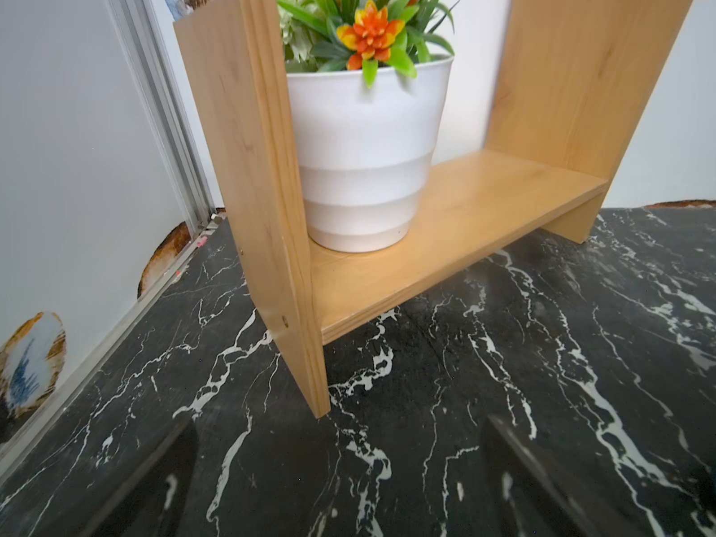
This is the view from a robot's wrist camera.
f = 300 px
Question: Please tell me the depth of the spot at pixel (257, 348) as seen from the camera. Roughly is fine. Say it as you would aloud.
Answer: twenty-seven centimetres

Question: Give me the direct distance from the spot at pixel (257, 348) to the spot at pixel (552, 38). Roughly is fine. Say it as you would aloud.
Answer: forty-two centimetres

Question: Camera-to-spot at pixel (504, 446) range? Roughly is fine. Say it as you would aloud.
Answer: nine centimetres

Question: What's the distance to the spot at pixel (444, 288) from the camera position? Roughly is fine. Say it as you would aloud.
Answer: thirty-two centimetres

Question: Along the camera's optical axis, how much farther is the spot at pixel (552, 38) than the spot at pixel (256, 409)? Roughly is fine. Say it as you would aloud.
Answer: eleven centimetres

